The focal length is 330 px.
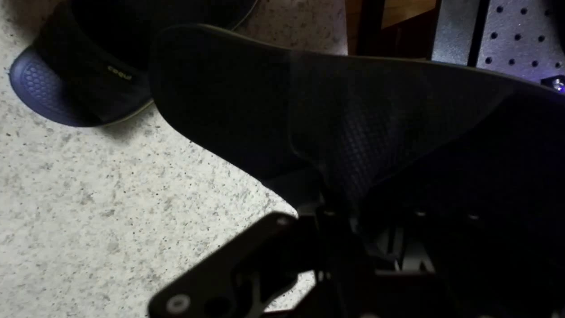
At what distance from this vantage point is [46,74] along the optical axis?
33.6cm

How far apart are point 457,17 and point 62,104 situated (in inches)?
16.89

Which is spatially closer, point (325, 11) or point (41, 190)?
point (325, 11)

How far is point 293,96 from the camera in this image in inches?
6.32

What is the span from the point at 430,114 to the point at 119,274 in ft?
1.451

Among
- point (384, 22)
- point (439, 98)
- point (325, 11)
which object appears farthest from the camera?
point (384, 22)

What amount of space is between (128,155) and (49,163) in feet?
0.319

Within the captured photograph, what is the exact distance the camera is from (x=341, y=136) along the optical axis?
0.144 m

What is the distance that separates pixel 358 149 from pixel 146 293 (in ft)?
1.368

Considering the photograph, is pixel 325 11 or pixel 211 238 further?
pixel 211 238

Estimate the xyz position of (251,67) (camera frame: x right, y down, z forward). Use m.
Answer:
(-0.016, -0.047, 0.169)

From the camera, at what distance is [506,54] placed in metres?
0.356

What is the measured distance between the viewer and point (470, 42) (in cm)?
36.1

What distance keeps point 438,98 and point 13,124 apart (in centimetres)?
45.4

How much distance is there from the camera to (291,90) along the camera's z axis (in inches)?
6.34

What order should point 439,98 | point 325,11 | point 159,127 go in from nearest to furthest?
point 439,98, point 325,11, point 159,127

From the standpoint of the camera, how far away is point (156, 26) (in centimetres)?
33.2

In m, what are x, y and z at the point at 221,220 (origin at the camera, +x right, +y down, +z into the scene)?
(-0.077, 0.078, 0.416)

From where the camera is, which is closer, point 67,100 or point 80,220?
point 67,100

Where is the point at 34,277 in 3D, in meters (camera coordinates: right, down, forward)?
(-0.330, 0.158, 0.442)

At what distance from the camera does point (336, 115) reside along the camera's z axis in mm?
146

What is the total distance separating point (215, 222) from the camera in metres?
0.417
